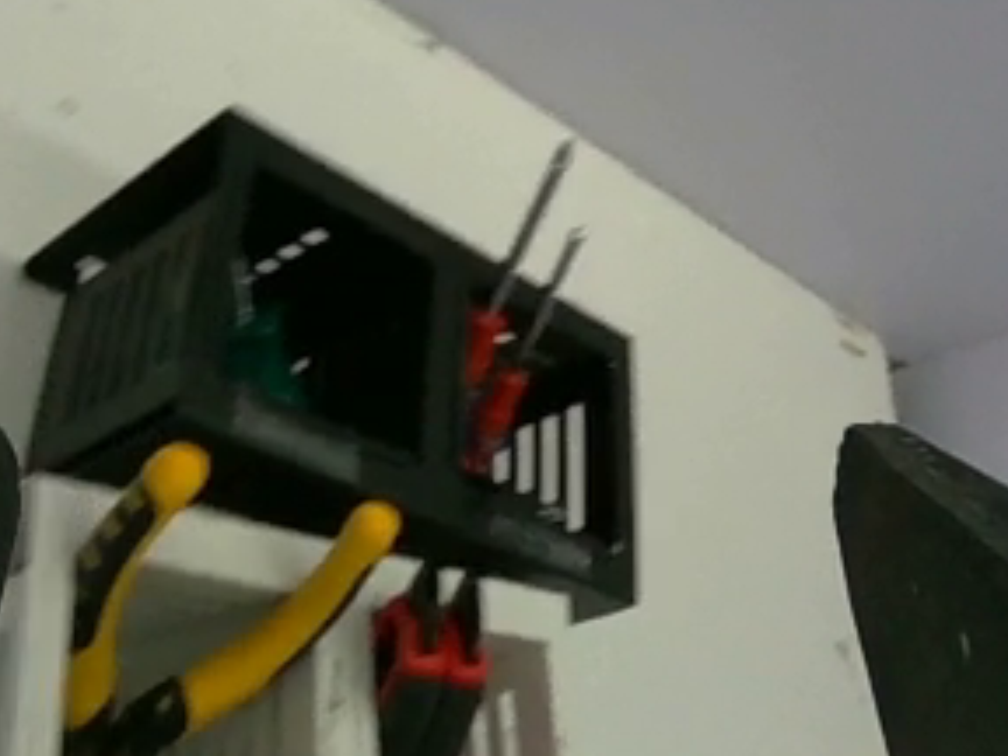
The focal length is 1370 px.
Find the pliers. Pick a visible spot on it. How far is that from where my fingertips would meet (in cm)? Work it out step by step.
Where the fingertips would meet: pixel (421, 452), depth ≈ 14.9 cm
Pliers: pixel (432, 652), depth ≈ 35.7 cm
Ahead = object depth - fingertip depth = 35.7 - 14.9 = 20.8 cm
Right of the fingertips ≈ -0.6 cm
Down from the fingertips ≈ 7.5 cm
Total distance = sqrt(ahead^2 + right^2 + down^2) = sqrt(20.8^2 + (-0.6)^2 + 7.5^2) = 22.1 cm
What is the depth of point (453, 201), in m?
0.685
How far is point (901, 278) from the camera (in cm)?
90.9
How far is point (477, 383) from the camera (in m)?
0.470
